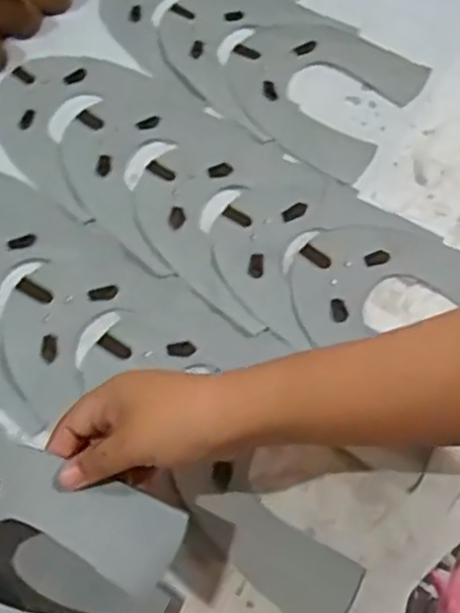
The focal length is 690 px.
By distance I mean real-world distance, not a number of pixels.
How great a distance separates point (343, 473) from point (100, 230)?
0.266 metres

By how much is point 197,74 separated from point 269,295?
8.98 inches

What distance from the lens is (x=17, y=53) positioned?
0.650 m

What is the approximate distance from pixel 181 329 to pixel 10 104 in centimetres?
26.5

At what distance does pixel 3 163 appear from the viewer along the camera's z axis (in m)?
0.589

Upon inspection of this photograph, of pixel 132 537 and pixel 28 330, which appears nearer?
pixel 132 537

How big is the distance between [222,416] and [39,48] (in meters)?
0.440

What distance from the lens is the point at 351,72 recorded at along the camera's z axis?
620 mm

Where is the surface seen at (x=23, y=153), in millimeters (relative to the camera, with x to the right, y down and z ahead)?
(-171, -129, 593)

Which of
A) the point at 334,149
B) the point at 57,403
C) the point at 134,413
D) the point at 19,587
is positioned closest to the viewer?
the point at 134,413

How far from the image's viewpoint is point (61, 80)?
0.627 m

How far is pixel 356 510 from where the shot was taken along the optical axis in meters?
0.467

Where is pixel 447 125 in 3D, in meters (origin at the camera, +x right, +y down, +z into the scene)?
(0.193, -0.161, 0.595)

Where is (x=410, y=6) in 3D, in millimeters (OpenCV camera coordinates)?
(175, -290, 649)

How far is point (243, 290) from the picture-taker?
53.5 centimetres

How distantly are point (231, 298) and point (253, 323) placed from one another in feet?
0.089

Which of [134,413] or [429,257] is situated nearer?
[134,413]

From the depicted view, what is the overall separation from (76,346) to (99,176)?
0.151m

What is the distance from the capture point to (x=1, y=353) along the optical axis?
1.724ft

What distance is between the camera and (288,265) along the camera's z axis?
544 mm

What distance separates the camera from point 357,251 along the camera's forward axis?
1.779 feet

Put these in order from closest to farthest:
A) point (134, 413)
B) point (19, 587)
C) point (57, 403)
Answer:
point (134, 413) → point (19, 587) → point (57, 403)
